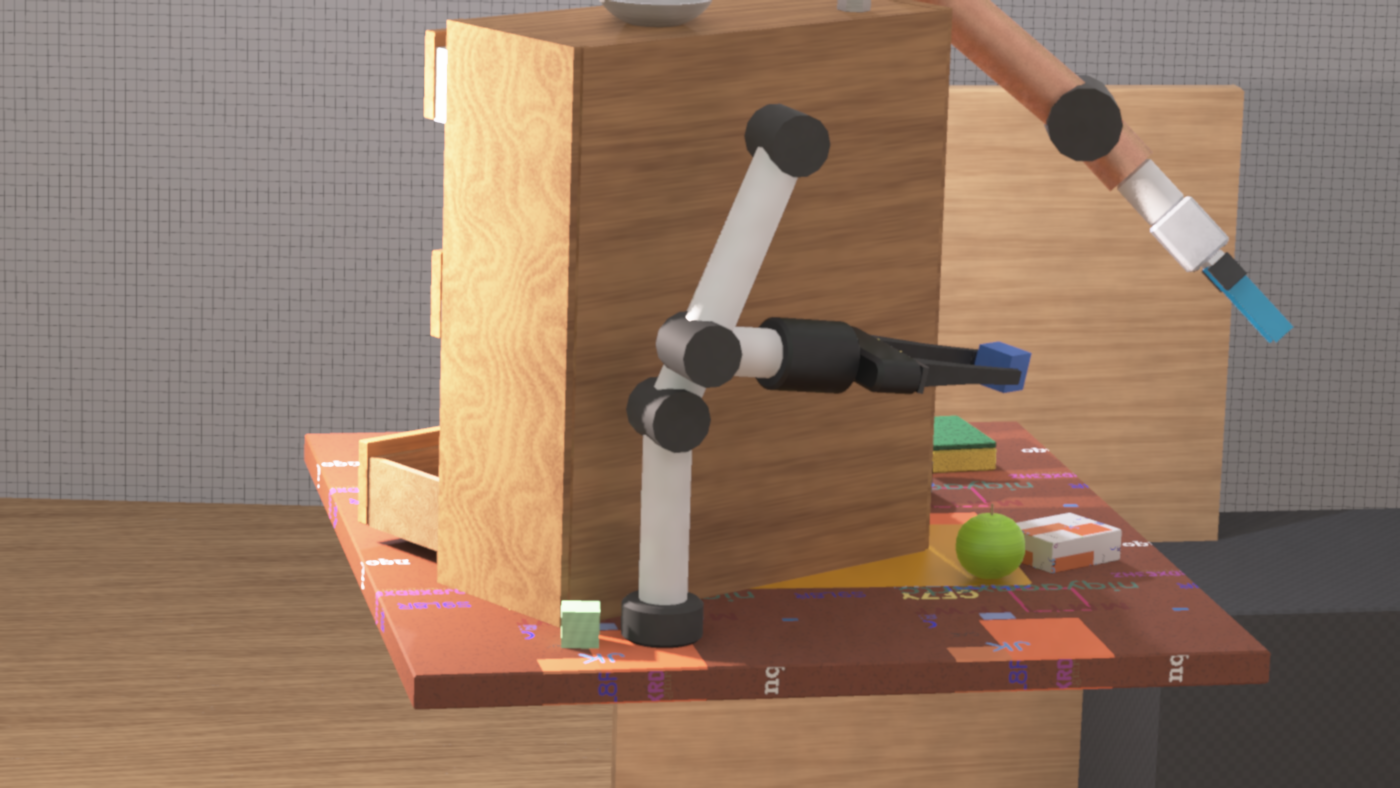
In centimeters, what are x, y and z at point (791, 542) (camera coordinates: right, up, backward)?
(8.1, -13.2, -390.0)

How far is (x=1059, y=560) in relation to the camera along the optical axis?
3.956m

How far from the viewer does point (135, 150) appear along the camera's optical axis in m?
7.431

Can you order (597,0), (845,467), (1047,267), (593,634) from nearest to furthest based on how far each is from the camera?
(593,634) → (845,467) → (1047,267) → (597,0)

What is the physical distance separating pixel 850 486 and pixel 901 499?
0.223 ft

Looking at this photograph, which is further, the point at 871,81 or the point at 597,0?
the point at 597,0

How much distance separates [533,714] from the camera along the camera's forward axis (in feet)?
21.235

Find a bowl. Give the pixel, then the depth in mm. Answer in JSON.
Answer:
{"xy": [656, 11], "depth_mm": 3721}

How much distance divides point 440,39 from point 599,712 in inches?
109.93

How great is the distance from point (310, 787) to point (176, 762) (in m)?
0.217

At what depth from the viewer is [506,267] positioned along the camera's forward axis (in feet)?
12.243

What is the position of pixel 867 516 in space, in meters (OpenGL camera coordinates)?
(0.151, -0.110, -3.957)

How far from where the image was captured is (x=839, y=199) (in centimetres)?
385.6

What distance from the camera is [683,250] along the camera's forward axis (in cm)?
374.6

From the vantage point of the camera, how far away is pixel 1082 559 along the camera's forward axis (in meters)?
3.974

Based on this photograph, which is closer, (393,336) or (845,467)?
(845,467)

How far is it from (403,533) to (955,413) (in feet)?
6.649

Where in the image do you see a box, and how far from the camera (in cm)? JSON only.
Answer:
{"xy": [1068, 543], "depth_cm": 395.9}

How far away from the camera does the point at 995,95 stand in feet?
18.951
